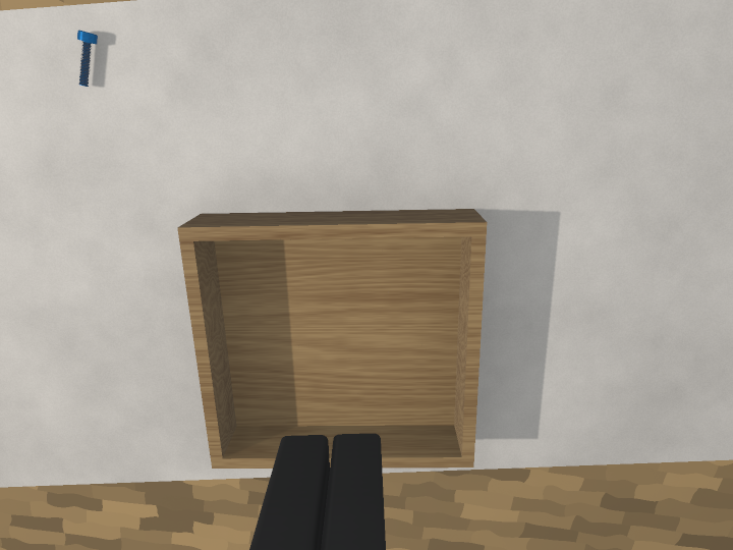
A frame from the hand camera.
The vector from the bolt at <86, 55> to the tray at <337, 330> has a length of 17.0 centimetres.
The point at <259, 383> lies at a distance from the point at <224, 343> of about 3.0 centimetres.
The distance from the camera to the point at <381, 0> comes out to 21.6 centimetres.
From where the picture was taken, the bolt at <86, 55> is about 22.1 centimetres away.
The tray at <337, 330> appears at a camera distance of 26.2 centimetres.
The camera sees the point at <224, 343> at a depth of 26.2 centimetres.
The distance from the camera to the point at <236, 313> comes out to 26.0 centimetres.
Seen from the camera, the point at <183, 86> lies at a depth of 22.8 centimetres.
